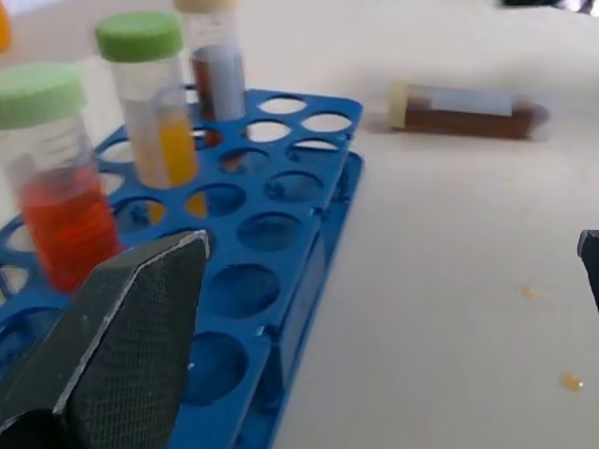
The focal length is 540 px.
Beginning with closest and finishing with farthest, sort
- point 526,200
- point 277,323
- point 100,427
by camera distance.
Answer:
1. point 100,427
2. point 277,323
3. point 526,200

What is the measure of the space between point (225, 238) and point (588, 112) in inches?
12.06

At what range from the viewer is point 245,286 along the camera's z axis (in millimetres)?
203

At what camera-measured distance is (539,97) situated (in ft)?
1.328

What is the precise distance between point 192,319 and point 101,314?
2.7cm

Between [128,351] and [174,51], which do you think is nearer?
[128,351]

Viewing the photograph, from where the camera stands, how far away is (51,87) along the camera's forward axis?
0.163m

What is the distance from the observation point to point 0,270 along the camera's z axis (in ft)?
0.703

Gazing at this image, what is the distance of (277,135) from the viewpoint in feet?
1.023

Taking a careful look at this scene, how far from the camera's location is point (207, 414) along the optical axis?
0.511 ft

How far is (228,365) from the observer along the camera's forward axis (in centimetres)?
17.7

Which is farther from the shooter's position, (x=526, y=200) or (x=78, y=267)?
(x=526, y=200)

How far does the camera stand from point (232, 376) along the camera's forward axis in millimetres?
173

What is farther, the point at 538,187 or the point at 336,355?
the point at 538,187

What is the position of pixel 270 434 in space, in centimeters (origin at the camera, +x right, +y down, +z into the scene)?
(-1.0, 7.3, 19.0)

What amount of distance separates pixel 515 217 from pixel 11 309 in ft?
0.781

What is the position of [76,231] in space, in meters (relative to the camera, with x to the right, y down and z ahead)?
(-0.076, 0.002, 0.191)

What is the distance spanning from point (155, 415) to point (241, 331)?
0.337 feet

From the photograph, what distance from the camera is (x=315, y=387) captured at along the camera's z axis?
20.6 centimetres

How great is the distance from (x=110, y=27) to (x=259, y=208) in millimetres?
93

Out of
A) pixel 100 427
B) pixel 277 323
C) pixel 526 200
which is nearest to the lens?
pixel 100 427

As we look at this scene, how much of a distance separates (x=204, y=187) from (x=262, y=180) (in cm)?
2.7

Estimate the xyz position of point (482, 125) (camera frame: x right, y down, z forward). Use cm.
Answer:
(12.6, -6.8, 35.8)
